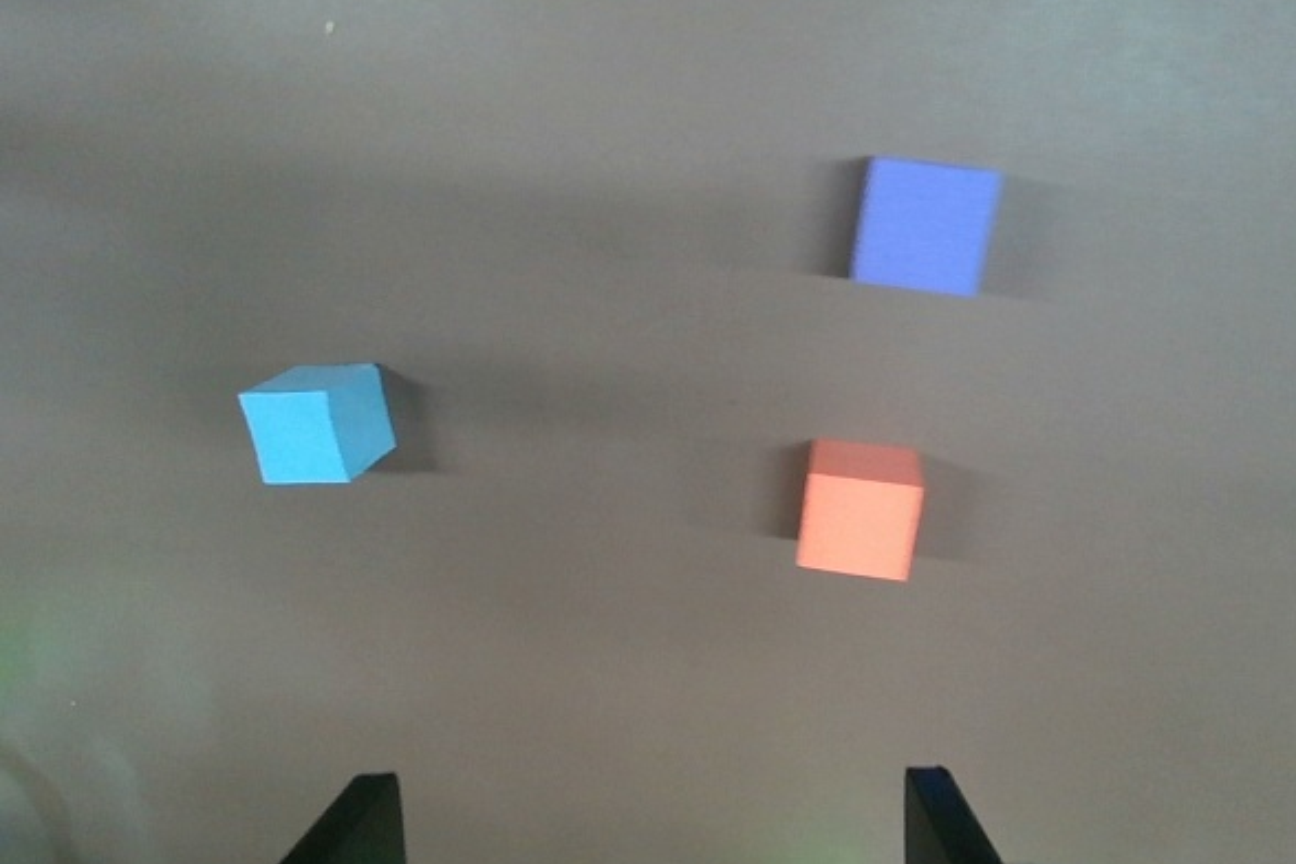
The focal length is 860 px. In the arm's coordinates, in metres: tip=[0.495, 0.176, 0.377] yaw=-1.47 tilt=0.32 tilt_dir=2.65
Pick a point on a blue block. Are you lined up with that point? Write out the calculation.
Blue block: at (316, 424)
Going straight down, the gripper lands at: (800, 338)
Error right in the picture ≈ -0.283 m
Error up in the picture ≈ -0.044 m
Picture right, in the arm's axes = (cos(yaw), sin(yaw)) = (cos(-1.47), sin(-1.47)) = (0.101, -0.995)
Picture up, in the arm's axes = (-sin(yaw), cos(yaw)) = (0.995, 0.101)
Move = error right * picture right + error up * picture up = -0.283 * (0.101, -0.995) + (-0.044) * (0.995, 0.101) = (-0.072, 0.277) m
Target = tip + move = (0.495, 0.176) + (-0.072, 0.277) = (0.423, 0.453) m
Distance to move = sqrt((-0.072)^2 + 0.277^2) = 0.286 m
Lined up (within 0.02 m)? 0.286 >= 0.02, so no
